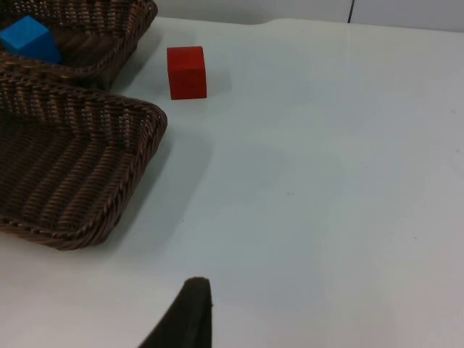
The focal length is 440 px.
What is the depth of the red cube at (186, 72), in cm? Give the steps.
True size ≈ 6.6 cm
Edges: (185, 47), (188, 99)
Apparent size = √((188 − 185)² + (99 − 47)²) = 52 px
Distance from the camera = focal length × true size / apparent size = 440 × 6.6 / 52 = 55.8 cm
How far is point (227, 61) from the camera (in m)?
0.655
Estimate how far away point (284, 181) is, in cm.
50.4
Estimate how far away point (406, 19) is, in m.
0.708
